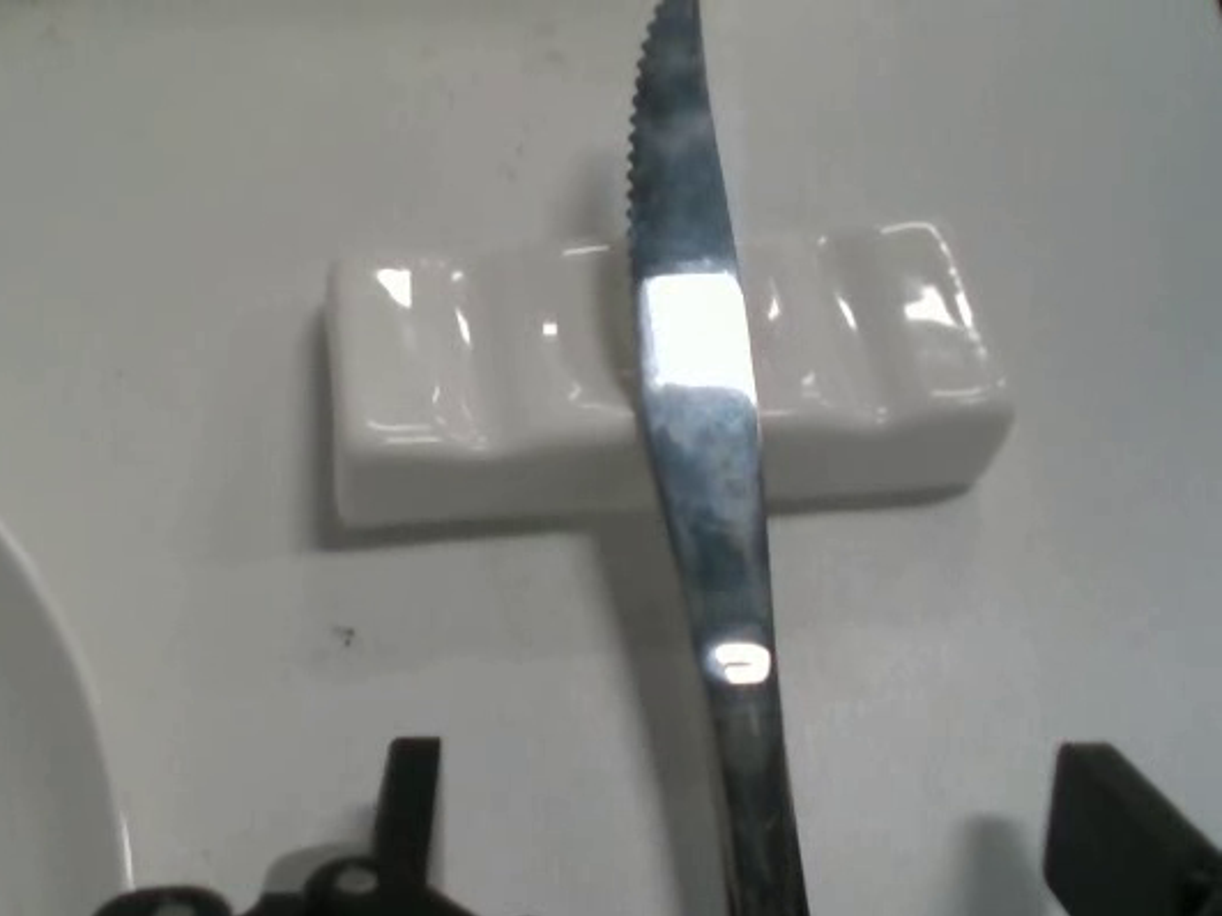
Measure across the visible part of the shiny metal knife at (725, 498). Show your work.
Actual span: about 1.5 cm
Edge pixels: (662, 506), (761, 495)
Span in the image = sqrt((761 - 662)^2 + (506 - 495)^2) = 100 px
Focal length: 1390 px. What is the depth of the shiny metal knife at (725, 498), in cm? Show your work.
Distance = focal length * actual span / span in the image = 1390 * 1.5 / 100 = 20.9 cm
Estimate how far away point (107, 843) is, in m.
0.182
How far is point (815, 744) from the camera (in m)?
0.214
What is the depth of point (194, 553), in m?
0.220
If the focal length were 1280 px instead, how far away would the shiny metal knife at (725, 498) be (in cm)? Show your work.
Distance = focal length * actual span / span in the image = 1280 * 1.5 / 100 = 19.2 cm
